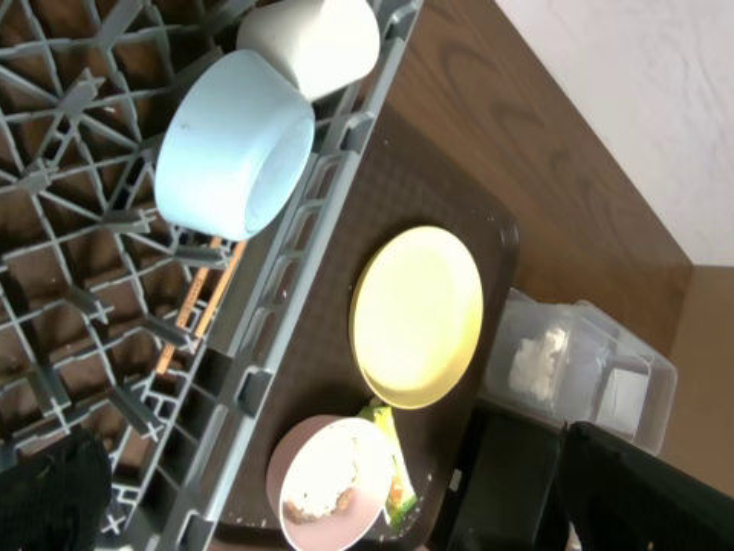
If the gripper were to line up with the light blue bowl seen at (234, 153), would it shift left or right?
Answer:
left
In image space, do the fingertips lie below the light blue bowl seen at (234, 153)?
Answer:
yes
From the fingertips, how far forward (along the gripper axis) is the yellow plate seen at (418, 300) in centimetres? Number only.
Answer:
38.4
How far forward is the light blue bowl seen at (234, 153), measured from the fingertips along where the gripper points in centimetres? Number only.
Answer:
19.4
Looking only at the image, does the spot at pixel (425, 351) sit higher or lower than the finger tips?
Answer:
higher
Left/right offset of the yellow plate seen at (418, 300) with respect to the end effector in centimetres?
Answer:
right: 9.3
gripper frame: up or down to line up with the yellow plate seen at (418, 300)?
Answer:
down
